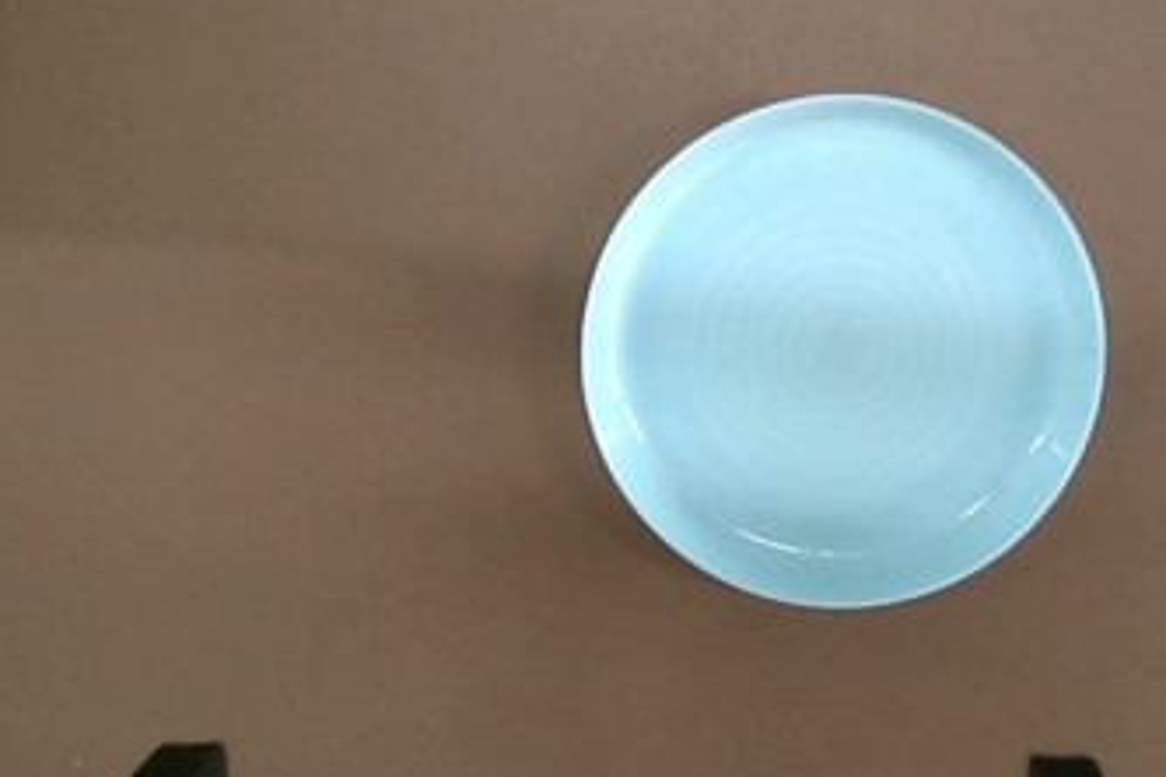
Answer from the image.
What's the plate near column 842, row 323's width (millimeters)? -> 184 mm.
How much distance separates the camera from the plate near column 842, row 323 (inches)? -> 19.4 in.
